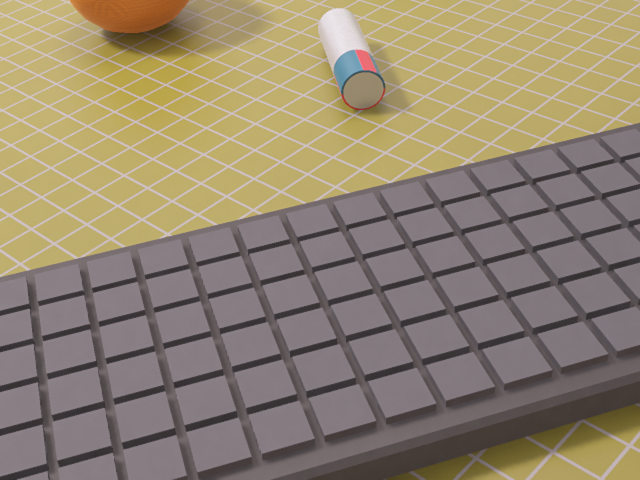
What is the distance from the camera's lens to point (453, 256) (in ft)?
1.15

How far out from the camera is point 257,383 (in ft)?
1.01

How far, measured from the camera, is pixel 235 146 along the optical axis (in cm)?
45.3

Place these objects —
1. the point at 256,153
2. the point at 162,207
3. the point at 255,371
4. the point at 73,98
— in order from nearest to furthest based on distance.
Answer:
1. the point at 255,371
2. the point at 162,207
3. the point at 256,153
4. the point at 73,98

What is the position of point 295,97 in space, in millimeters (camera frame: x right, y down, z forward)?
(-12, -69, 485)

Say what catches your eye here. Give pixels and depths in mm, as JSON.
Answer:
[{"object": "battery", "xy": [351, 60], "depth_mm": 466}]

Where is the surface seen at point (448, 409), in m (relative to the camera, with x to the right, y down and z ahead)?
(0.038, 0.051, 0.298)

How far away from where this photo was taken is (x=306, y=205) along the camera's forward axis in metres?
0.39

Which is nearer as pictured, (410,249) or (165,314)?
(165,314)

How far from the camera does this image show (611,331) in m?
0.32

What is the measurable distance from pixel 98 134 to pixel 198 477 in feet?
0.76

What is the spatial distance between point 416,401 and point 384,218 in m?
0.10

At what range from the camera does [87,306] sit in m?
0.35

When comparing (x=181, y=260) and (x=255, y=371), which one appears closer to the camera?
(x=255, y=371)

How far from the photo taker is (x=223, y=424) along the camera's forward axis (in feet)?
0.97

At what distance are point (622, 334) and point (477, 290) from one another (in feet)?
0.16

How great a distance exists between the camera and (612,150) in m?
0.40

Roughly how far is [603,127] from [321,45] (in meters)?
0.16
